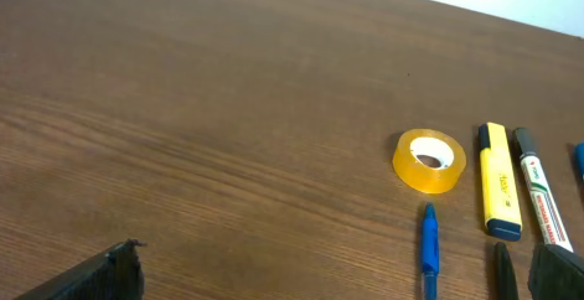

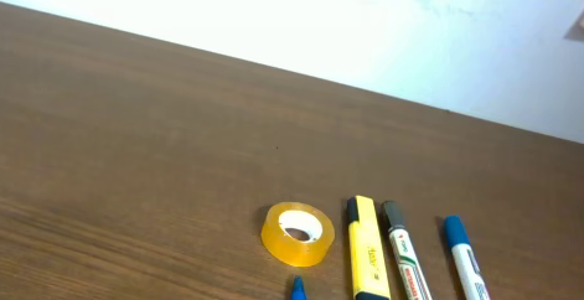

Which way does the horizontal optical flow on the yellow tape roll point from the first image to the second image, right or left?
Left.

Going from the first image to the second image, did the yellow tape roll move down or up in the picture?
Down.

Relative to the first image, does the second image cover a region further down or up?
Up.

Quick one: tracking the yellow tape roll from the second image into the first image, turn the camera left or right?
Right.

